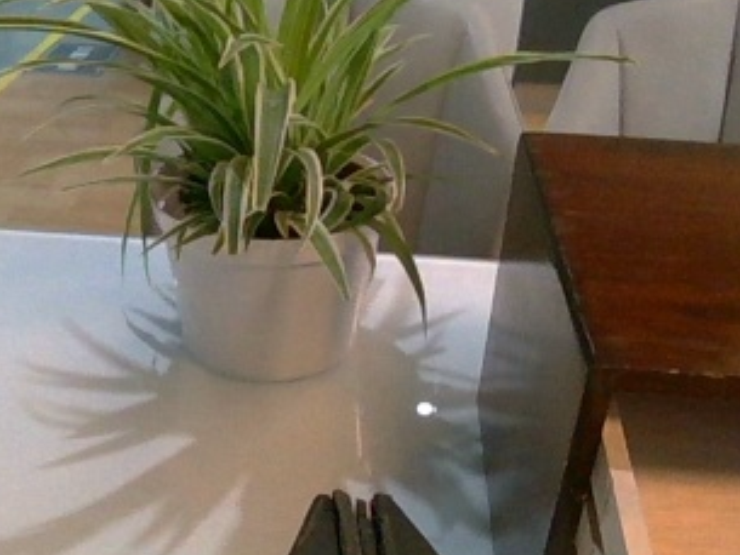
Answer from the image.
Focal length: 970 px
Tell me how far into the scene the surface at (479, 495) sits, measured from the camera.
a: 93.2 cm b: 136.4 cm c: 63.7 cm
c
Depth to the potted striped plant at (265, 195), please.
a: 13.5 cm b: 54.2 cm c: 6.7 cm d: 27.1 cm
b
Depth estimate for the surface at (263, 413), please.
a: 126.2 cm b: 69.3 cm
b
